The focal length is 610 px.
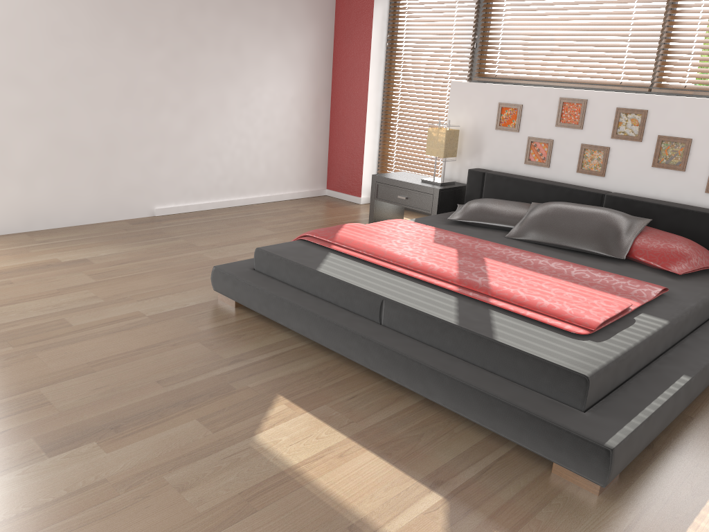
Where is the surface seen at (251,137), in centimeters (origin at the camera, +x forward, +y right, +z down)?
(549, -92, -115)

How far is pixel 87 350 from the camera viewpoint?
2.66 m

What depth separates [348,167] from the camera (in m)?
6.02

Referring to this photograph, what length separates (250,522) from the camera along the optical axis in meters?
1.72

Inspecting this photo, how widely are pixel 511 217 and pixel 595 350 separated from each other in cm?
180

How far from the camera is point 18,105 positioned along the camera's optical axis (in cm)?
410

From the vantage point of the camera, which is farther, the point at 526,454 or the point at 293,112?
the point at 293,112

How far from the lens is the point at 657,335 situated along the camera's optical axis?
96.3 inches

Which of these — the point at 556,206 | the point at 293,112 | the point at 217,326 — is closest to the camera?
the point at 217,326

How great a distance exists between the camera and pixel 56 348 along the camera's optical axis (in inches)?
105

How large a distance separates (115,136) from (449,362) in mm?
3417

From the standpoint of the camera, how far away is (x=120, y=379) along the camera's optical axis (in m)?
2.44

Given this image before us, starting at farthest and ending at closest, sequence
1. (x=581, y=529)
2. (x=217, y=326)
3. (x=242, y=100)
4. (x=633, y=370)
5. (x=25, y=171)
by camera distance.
1. (x=242, y=100)
2. (x=25, y=171)
3. (x=217, y=326)
4. (x=633, y=370)
5. (x=581, y=529)

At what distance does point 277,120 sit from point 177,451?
413 centimetres

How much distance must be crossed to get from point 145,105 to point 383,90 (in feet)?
7.18

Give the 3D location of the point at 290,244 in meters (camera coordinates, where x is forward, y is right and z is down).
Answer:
(3.33, -0.35, -0.12)

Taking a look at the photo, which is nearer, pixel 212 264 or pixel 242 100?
pixel 212 264

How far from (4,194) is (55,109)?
26.6 inches

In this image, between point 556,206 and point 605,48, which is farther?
point 605,48

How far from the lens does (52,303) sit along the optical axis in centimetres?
314

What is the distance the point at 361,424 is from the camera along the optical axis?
2.24 m

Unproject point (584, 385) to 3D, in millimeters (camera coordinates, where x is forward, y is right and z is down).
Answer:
(2033, 762, 395)

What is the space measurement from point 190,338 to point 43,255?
1.63 metres
